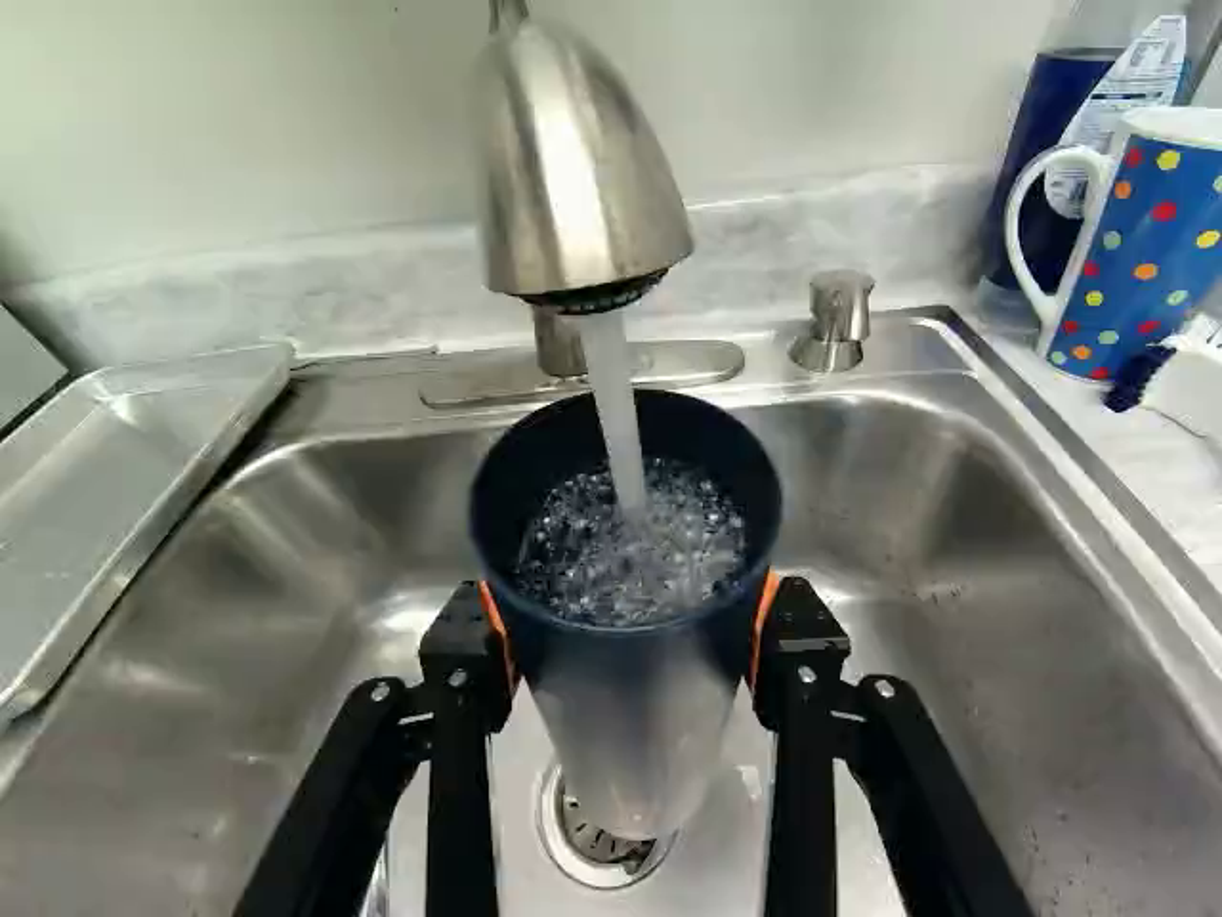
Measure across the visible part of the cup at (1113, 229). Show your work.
Real size: about 14.3 cm
Edges: (1113, 138), (1113, 377)
Apparent size = 377 - 138 = 239 px
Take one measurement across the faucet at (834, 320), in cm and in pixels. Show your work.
Real size: about 3.9 cm
Edges: (812, 315), (868, 329)
Apparent size = sqrt((868 - 812)^2 + (329 - 315)^2) = 58 px
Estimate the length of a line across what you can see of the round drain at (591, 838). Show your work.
Real size: about 9.2 cm
Edges: (537, 806), (649, 872)
Apparent size = sqrt((649 - 537)^2 + (872 - 806)^2) = 130 px
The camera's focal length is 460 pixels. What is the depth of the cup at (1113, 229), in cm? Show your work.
Depth = focal length * real size / apparent size = 460 * 14.3 / 239 = 27.5 cm
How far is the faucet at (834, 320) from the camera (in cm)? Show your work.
Depth = focal length * real size / apparent size = 460 * 3.9 / 58 = 30.9 cm
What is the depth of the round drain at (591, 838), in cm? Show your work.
Depth = focal length * real size / apparent size = 460 * 9.2 / 130 = 32.6 cm
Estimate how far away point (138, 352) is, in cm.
43.2
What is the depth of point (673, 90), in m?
0.32
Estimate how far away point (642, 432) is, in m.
0.14
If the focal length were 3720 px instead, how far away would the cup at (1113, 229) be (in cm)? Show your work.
Depth = focal length * real size / apparent size = 3720 * 14.3 / 239 = 222.6 cm
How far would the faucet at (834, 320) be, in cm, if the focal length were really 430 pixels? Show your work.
Depth = focal length * real size / apparent size = 430 * 3.9 / 58 = 28.9 cm
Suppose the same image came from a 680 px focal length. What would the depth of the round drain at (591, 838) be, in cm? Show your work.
Depth = focal length * real size / apparent size = 680 * 9.2 / 130 = 48.1 cm
